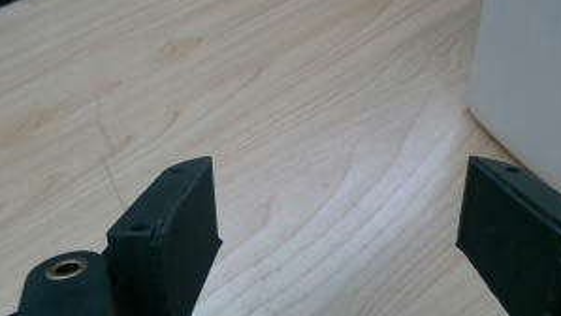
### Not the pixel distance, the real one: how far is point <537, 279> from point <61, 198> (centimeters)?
24.5

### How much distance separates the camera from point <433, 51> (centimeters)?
26.7

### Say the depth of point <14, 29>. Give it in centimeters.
37.7

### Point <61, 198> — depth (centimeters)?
24.4

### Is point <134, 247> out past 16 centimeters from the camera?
No

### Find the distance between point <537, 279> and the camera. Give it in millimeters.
75

